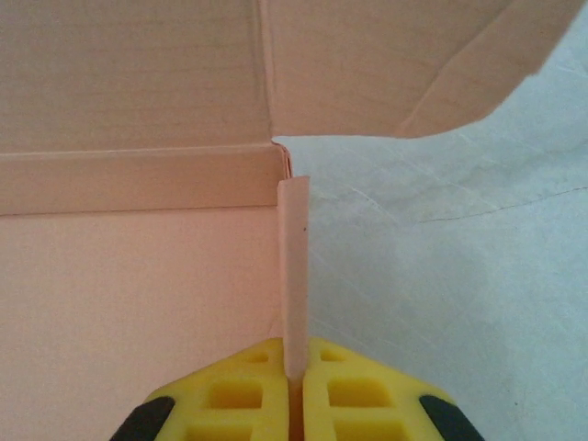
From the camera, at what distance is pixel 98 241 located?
112mm

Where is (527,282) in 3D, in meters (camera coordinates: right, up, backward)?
(0.089, -0.023, -0.133)

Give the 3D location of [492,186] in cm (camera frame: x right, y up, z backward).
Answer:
(8.0, 1.4, -14.2)

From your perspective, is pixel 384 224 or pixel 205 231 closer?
pixel 205 231

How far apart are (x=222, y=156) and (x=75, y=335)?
7.2cm

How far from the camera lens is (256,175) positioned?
9.9 cm

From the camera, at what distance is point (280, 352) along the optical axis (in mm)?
80

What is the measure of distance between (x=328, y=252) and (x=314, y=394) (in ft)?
0.33

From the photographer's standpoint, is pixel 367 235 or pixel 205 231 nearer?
pixel 205 231

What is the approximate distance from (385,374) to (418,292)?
0.08 m

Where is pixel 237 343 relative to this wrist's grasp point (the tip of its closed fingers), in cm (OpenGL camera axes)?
(-1.7, -0.1, -1.5)

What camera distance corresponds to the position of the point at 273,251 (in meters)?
0.11

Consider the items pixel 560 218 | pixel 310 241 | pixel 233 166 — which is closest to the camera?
pixel 233 166

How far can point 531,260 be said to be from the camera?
5.25 inches

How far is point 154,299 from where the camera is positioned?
0.11 metres

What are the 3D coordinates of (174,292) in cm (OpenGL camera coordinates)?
(-3.5, -2.1, -10.9)

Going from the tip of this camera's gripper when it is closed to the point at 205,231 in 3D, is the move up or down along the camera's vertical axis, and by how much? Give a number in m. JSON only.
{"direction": "up", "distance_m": 0.032}

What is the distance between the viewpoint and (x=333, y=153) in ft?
0.56

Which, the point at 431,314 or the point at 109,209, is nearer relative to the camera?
the point at 109,209

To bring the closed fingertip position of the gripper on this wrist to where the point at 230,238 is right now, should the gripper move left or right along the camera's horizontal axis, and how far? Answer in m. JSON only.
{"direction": "left", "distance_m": 0.020}

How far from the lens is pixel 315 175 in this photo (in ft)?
0.56

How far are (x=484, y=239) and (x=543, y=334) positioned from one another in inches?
1.53

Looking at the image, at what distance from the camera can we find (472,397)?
0.14m

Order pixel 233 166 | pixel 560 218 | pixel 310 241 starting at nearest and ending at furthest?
pixel 233 166 < pixel 560 218 < pixel 310 241

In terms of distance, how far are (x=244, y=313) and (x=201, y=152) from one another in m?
0.05

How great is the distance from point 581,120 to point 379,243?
0.09 meters

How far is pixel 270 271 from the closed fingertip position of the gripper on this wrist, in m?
0.03
